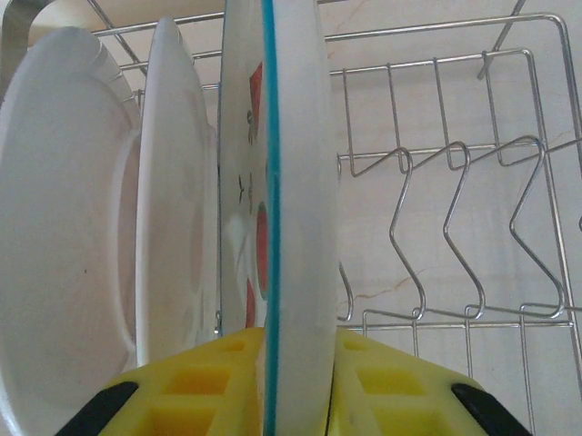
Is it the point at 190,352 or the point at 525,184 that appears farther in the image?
the point at 525,184

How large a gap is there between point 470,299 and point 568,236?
7.5 centimetres

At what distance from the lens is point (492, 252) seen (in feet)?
0.765

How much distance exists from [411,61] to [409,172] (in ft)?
0.279

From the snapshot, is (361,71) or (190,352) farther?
(361,71)

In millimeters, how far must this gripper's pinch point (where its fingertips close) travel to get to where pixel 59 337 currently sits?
65

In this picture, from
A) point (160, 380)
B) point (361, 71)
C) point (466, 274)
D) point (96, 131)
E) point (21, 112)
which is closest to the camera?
point (160, 380)

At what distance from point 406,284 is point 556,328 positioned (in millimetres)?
94

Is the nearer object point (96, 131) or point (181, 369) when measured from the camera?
point (181, 369)

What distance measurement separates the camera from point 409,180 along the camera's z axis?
0.248 m

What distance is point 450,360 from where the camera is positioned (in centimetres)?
22.8

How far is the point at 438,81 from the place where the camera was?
255mm

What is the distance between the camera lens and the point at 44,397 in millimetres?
94

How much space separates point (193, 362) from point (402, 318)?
192mm

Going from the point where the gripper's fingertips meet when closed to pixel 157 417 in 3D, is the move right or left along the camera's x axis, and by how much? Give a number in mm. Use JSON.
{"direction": "left", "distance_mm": 23}

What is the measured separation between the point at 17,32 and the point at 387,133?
0.739 ft

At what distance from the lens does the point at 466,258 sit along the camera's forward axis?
23.5 centimetres

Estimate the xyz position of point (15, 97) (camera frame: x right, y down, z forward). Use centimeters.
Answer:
(-7.4, -3.3, 9.6)

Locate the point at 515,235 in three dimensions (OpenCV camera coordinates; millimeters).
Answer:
(148, 12, 232)

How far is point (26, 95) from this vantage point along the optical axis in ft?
0.321

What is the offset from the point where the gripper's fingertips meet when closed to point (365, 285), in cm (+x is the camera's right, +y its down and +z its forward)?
(5.0, 1.2, 14.8)

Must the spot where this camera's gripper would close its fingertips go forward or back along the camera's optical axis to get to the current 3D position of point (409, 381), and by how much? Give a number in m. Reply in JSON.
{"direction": "back", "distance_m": 0.026}

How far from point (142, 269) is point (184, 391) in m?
0.031

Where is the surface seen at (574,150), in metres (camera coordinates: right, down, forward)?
(0.190, -0.045, 0.236)

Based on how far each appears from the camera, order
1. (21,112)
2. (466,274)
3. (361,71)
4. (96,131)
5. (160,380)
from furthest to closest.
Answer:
(361,71), (466,274), (96,131), (21,112), (160,380)

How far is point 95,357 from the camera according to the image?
112mm

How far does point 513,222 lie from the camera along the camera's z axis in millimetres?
233
